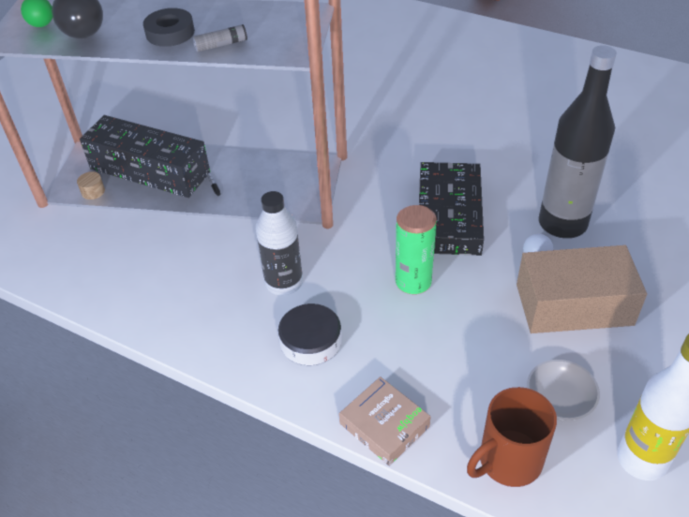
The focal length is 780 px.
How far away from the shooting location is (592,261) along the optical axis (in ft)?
3.477

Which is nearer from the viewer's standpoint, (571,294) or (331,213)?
(571,294)

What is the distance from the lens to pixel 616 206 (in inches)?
48.40

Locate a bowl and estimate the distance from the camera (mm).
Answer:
(565, 388), 1003 mm

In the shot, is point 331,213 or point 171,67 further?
point 171,67

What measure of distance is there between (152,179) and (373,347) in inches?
19.02

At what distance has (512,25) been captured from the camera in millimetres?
1594

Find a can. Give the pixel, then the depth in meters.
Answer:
(414, 248), 1.047 meters

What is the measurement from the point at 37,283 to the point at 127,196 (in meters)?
0.209

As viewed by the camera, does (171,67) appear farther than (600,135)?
Yes

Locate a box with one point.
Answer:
(579, 288)

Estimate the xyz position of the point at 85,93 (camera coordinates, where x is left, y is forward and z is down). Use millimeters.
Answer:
(493, 1488, -315)

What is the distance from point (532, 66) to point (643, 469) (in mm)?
850

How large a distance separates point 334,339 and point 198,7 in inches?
20.45

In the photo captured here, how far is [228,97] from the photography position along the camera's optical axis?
1.461 meters

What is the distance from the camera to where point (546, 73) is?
147.7 centimetres

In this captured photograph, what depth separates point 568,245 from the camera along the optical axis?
117.6 centimetres

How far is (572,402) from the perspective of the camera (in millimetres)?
988

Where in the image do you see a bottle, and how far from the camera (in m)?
(579,153), 1.066 m

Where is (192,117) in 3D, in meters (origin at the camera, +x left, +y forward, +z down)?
(0.277, 1.424, -0.257)

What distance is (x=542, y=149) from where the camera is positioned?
132.9cm
